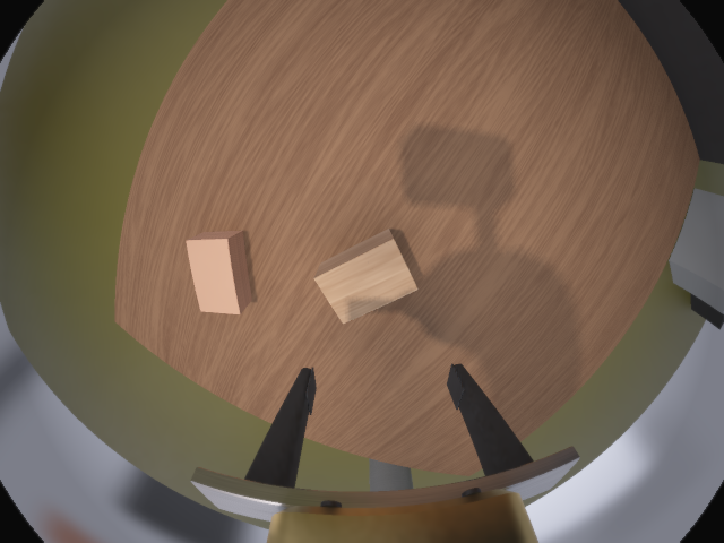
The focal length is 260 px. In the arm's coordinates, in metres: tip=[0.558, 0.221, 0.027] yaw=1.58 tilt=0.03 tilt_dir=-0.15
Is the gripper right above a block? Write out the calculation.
Block: at (364, 277)
Spot straight below the gripper: (375, 300)
Offset right in the image ≈ -0.007 m
Offset up in the image ≈ 0.017 m
Image right, in the arm's axes = (cos(yaw), sin(yaw)) = (cos(1.58), sin(1.58)) = (-0.009, 1.000)
Image up, in the arm's axes = (-sin(yaw), cos(yaw)) = (-1.000, -0.009)
Move = offset right × image right + offset up × image up = -0.007 × (-0.009, 1.000) + 0.017 × (-1.000, -0.009) = (-0.017, -0.007) m
New position = tip + move = (0.558, 0.221) + (-0.017, -0.007) = (0.541, 0.214) m
Length of the move = √((-0.017)² + (-0.007)²) = 0.018 m
Lined up (within 0.02 m)? 0.018 < 0.02, so yes
